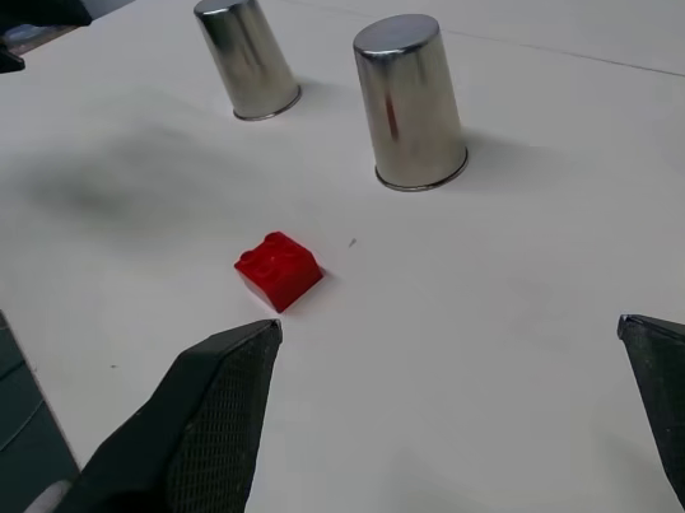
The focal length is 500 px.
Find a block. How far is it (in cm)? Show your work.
Location: (279, 270)
Opposite edges: (253, 291), (304, 248)
Apparent size = sqrt((304 - 253)**2 + (291 - 248)**2) = 67 px
Physical size ~ 3.3 cm
Distance from the camera = focal length * physical size / apparent size = 500 * 3.3 / 67 = 24.6 cm
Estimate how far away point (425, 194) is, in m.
0.286
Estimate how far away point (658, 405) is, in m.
0.089
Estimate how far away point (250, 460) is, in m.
0.082
